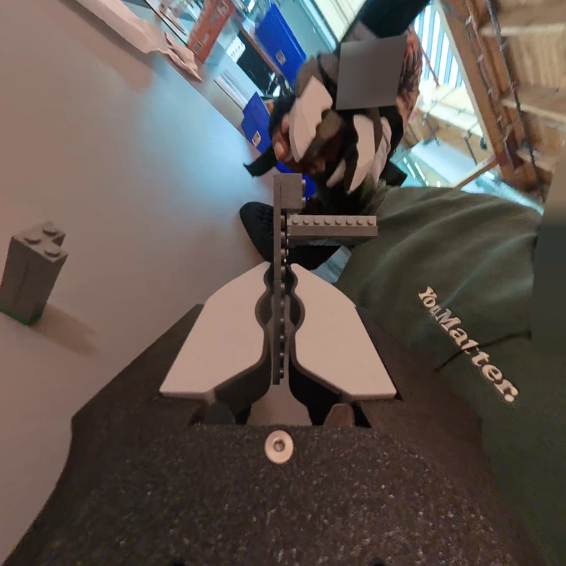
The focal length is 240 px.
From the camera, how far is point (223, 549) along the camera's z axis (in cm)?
3.7

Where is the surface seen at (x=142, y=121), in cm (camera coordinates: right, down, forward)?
(-18.2, -21.0, 30.9)

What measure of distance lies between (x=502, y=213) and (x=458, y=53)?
563.0 centimetres

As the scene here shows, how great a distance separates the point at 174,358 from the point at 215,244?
0.226 m

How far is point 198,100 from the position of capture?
1.613ft

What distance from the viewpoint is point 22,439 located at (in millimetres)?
108

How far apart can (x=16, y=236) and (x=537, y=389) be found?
1.016 feet

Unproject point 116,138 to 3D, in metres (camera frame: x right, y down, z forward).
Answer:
(-0.179, -0.156, 0.256)

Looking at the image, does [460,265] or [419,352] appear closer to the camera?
[419,352]

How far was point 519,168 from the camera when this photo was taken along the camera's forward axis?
4.680 meters

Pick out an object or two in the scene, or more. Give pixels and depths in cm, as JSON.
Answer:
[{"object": "grey baseplate", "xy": [278, 321], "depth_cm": 11.5}, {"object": "small grey block", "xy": [289, 193], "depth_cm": 11.6}]

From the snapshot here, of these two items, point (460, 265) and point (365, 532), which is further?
point (460, 265)

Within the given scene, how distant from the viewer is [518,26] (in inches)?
120.26

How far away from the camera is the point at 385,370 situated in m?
0.070

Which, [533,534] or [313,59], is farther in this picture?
[313,59]

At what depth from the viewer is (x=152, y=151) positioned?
29.0cm

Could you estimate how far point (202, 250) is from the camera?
258mm

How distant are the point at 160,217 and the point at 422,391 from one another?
0.845ft
